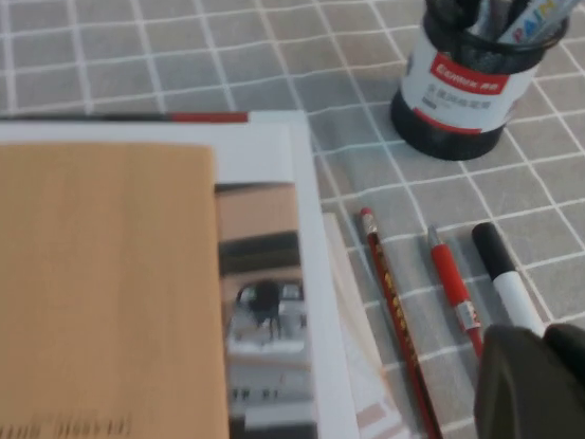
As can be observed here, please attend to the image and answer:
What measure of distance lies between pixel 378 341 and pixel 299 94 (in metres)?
0.203

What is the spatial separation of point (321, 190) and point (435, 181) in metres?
0.080

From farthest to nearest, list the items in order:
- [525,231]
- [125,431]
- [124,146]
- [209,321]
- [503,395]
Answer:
[525,231] > [124,146] > [209,321] > [125,431] > [503,395]

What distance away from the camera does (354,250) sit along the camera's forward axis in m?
0.395

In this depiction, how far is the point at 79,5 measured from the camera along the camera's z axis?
510 mm

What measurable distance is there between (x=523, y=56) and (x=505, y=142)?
0.285ft

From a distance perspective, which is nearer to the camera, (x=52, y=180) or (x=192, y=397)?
(x=192, y=397)

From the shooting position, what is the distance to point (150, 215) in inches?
13.24

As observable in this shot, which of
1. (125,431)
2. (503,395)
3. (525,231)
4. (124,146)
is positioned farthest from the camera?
(525,231)

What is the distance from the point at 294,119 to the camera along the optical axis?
412 mm

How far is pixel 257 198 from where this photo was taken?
14.29 inches

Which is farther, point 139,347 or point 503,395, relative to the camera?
point 139,347

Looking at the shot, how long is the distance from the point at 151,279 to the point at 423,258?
0.172 metres

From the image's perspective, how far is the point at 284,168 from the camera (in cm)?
37.9

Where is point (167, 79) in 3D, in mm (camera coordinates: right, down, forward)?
(-91, -102, 471)

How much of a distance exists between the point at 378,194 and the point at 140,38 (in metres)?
0.222

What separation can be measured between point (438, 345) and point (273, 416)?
0.119 metres

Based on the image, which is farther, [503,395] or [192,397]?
[192,397]

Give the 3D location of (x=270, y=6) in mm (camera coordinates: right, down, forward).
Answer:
(-18, -174, 533)

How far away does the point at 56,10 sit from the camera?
1.653 feet

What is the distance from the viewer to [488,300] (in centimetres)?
38.4

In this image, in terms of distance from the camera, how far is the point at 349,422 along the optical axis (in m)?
0.294

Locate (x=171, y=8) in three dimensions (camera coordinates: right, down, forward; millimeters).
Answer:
(-96, -168, 520)
